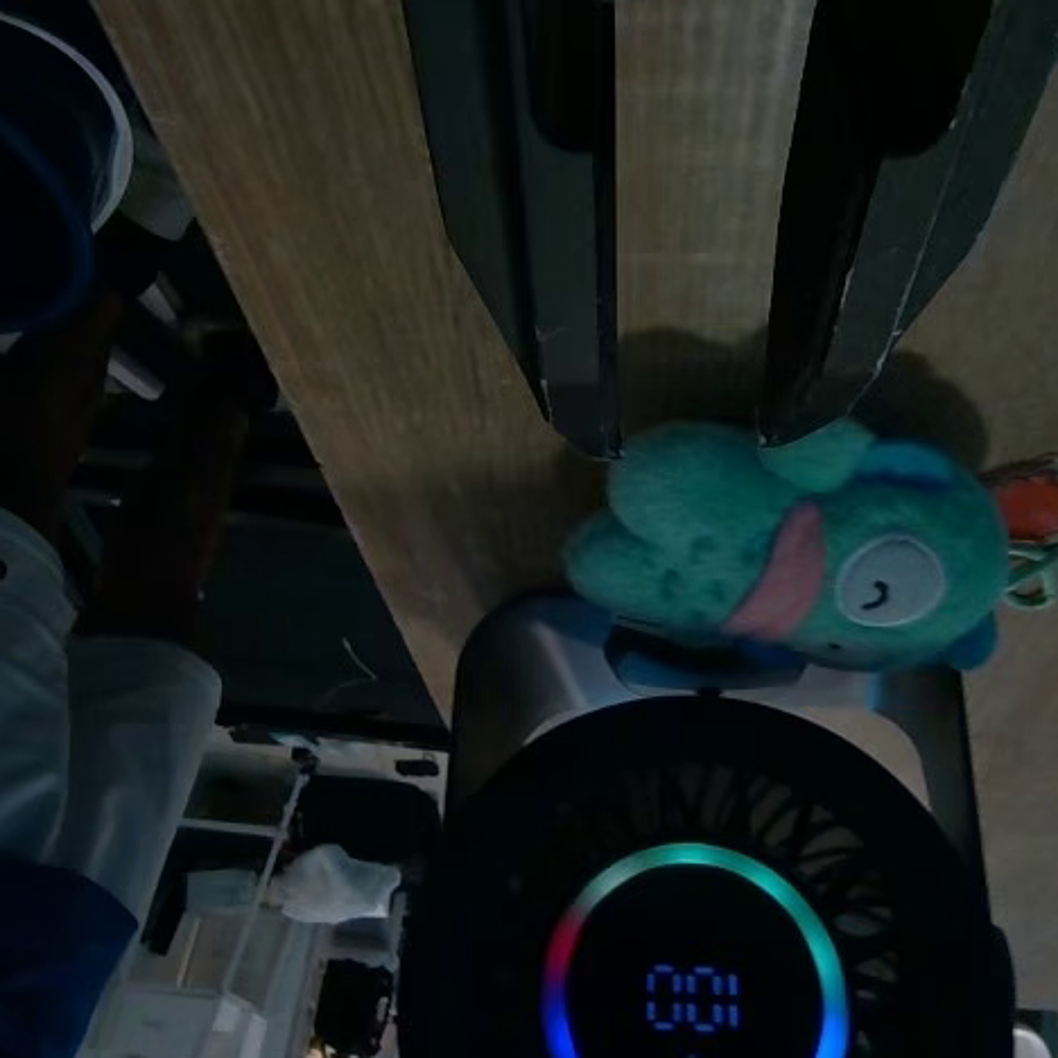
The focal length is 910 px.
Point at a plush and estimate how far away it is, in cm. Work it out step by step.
Location: (848, 548)
Opposite edges: (610, 505), (1007, 571)
Apparent span = √((1007 - 610)² + (571 - 505)²) = 402 px
Physical span ≈ 9.0 cm
Depth = focal length × physical span / apparent span = 910 × 9.0 / 402 = 20.4 cm
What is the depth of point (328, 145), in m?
0.158
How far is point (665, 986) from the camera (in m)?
0.219
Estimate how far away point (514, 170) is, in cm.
6.8
